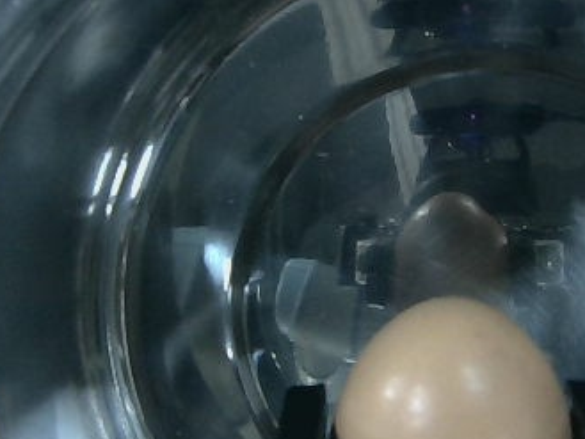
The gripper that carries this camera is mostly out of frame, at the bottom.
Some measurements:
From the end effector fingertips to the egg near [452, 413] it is 0.03 m.
